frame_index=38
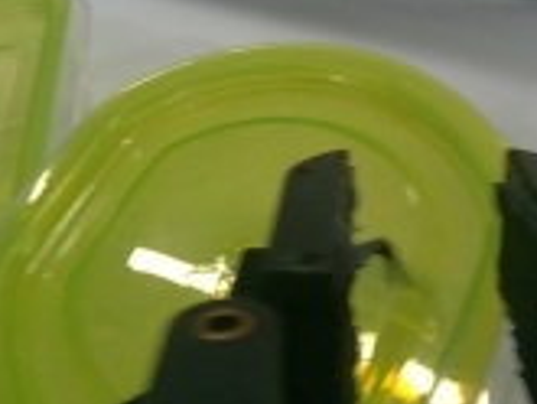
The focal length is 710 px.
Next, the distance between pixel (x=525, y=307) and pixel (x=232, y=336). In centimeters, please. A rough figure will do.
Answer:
~4 centimetres
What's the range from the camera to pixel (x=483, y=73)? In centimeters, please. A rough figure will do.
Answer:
That's 22 centimetres.
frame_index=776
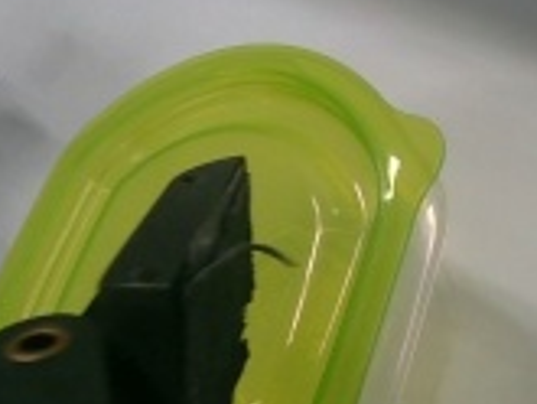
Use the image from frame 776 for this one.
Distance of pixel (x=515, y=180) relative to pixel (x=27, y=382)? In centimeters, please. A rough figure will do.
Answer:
Approximately 14 centimetres.
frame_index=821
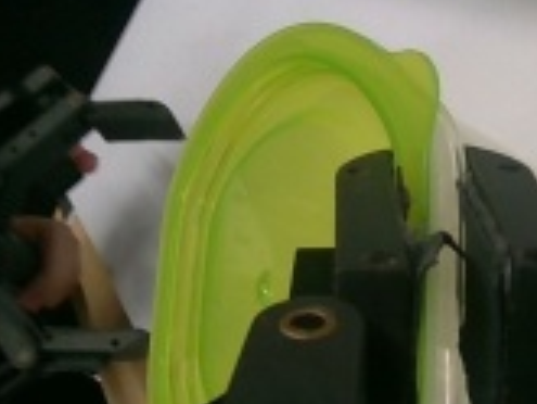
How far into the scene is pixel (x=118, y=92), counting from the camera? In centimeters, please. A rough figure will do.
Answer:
50 centimetres.
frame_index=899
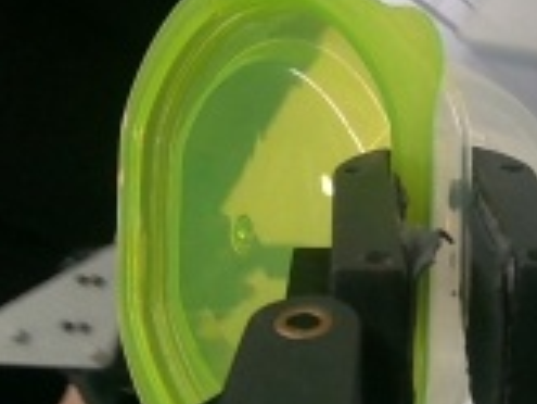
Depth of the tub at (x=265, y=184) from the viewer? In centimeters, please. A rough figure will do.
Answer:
Around 20 centimetres.
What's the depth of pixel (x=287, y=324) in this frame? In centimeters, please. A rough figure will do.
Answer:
8 centimetres.
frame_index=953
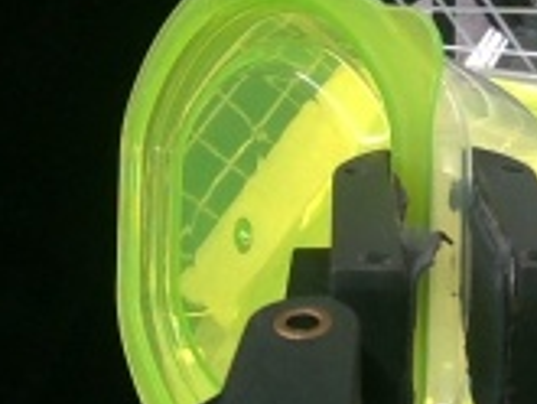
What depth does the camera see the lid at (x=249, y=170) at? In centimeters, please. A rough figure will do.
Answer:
20 centimetres, roughly.
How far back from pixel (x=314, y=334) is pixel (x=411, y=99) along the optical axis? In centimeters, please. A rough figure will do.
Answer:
Roughly 5 centimetres farther from the camera.
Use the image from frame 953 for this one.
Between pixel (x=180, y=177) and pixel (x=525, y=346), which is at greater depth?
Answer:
Pixel (x=180, y=177), by depth.
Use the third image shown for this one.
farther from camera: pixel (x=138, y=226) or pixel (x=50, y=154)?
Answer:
pixel (x=138, y=226)
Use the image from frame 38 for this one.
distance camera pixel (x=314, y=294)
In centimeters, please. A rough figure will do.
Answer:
About 8 centimetres from the camera.
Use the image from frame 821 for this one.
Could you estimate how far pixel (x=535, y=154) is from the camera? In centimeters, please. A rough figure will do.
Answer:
About 20 centimetres from the camera.
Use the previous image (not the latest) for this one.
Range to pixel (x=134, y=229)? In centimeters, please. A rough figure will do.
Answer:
Roughly 22 centimetres from the viewpoint.
